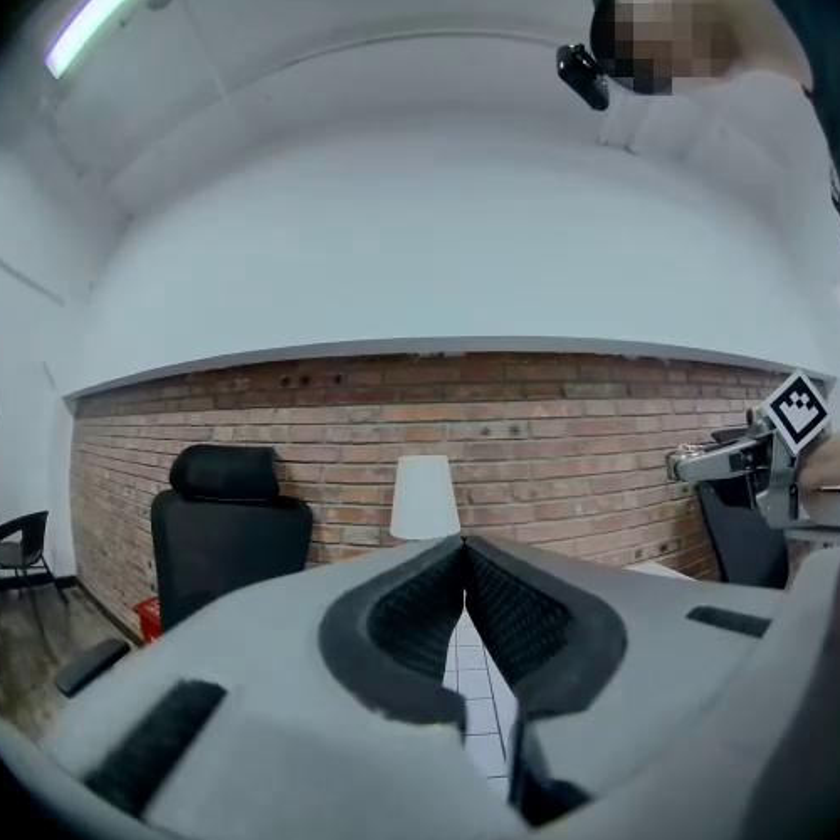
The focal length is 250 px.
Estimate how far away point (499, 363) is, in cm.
77.2
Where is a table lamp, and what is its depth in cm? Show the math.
Pixel: (424, 503)
Opposite edges: (395, 498), (454, 498)
Span in the image = 454 - 395 = 59 px
Real span ≈ 12.6 cm
Depth = focal length * real span / span in the image = 250 * 12.6 / 59 = 53.4 cm
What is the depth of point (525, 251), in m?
0.692
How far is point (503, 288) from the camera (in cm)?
66.4
